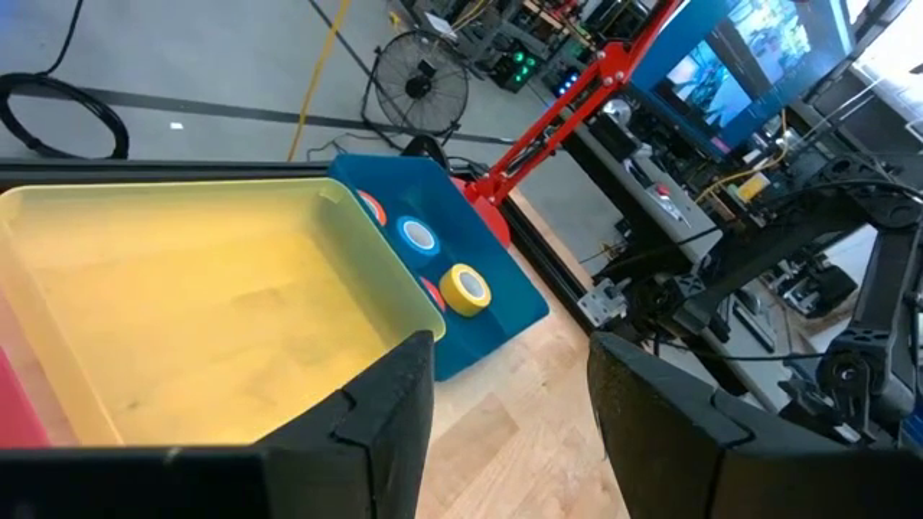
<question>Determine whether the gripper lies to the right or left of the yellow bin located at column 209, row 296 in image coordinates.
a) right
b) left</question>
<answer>a</answer>
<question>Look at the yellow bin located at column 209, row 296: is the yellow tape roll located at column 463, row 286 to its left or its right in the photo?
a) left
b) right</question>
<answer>b</answer>
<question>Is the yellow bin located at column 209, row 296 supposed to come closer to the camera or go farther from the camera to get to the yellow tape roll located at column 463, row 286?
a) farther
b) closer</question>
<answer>a</answer>
